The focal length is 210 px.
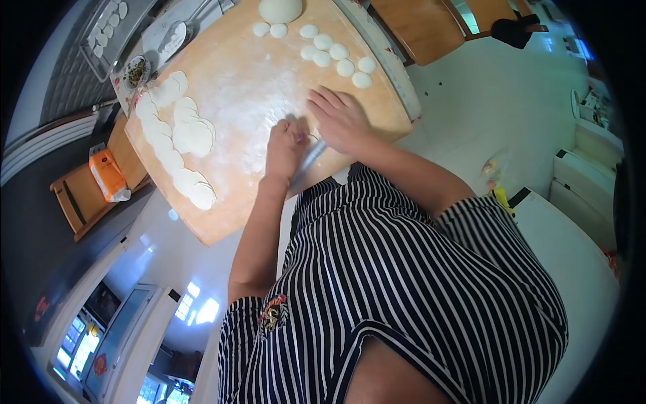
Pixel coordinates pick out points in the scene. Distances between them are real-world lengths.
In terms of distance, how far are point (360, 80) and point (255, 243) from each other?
400mm

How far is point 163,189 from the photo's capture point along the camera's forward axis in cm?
52.3

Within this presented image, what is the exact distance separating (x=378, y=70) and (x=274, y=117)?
0.264m

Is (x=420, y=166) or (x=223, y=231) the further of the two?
(x=223, y=231)

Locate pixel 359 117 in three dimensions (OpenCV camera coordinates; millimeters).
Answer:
(93, -186, 389)

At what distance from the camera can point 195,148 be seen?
46.3 centimetres

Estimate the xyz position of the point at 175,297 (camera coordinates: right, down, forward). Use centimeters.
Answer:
(-170.8, 108.9, 193.2)

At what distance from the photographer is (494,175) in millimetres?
1180

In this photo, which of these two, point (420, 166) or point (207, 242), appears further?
point (207, 242)

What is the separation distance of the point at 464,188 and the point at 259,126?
17.33 inches

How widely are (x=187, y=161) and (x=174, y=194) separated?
0.121m

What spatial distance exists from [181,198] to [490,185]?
207.1 cm

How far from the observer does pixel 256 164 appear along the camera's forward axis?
1.603 feet

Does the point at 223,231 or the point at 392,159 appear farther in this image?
the point at 223,231

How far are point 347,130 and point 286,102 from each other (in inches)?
6.08

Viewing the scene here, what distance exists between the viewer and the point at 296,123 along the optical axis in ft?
1.317

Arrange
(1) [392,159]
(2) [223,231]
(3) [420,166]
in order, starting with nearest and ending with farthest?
(3) [420,166]
(1) [392,159]
(2) [223,231]

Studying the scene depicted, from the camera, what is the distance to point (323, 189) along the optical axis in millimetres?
520

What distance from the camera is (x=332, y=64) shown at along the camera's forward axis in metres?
0.373

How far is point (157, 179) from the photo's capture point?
514 millimetres

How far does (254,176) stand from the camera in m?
0.502

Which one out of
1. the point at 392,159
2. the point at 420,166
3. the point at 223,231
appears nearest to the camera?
the point at 420,166

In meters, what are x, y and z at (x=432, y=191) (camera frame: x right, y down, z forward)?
(0.184, -0.027, 0.283)
